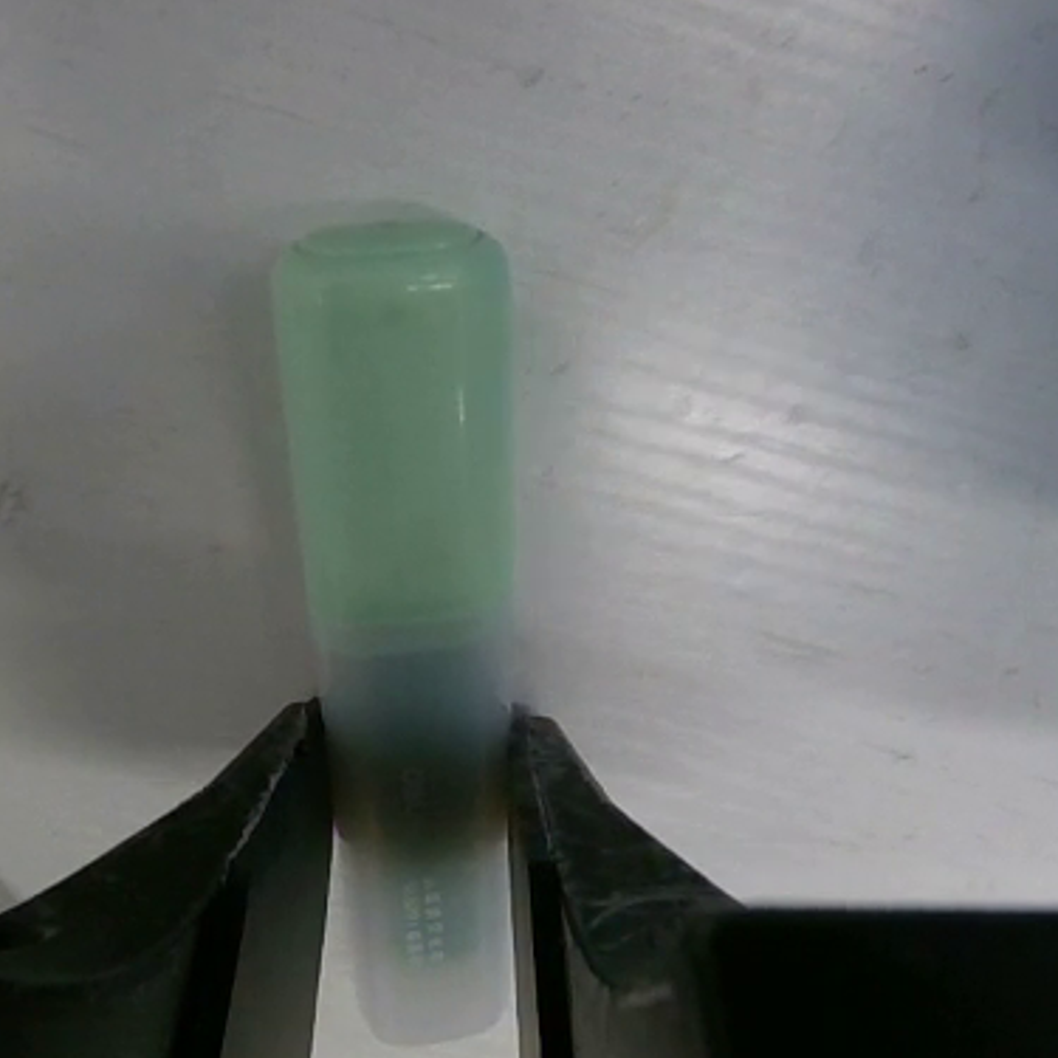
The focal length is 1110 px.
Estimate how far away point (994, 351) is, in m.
0.128
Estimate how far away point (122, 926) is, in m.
0.077
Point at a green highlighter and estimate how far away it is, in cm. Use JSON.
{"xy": [387, 311], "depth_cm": 10.9}
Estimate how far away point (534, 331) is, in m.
0.126
